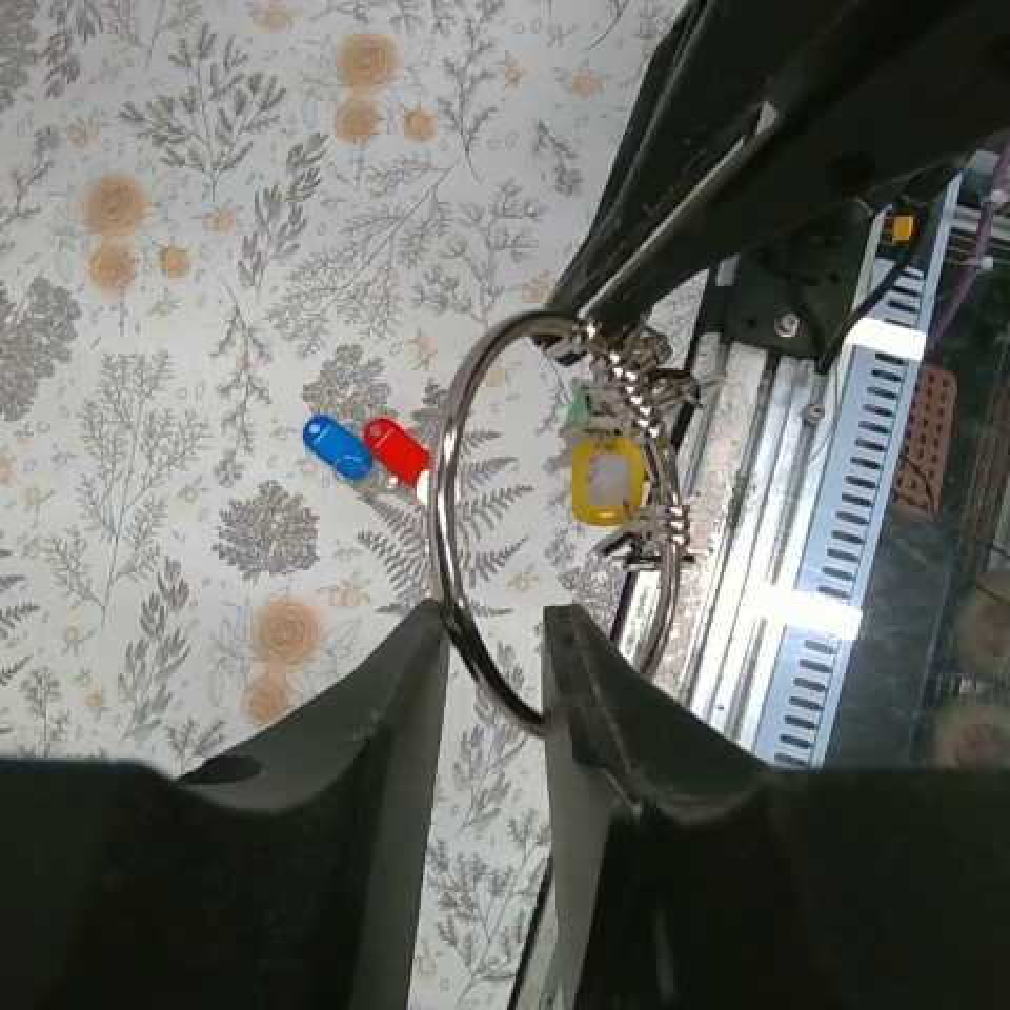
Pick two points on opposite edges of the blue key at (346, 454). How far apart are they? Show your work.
Physical span ~ 4.8 cm
Endpoints: (307, 422), (369, 473)
Span in pixels = sqrt((369 - 307)**2 + (473 - 422)**2) = 80 px
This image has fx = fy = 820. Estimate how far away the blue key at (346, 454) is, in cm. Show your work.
Distance = focal length * physical span / span in pixels = 820 * 4.8 / 80 = 49.2 cm
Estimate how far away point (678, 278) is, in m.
0.17
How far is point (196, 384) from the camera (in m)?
0.49
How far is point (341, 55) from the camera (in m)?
0.52
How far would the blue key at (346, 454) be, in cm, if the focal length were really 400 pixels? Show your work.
Distance = focal length * physical span / span in pixels = 400 * 4.8 / 80 = 24.0 cm
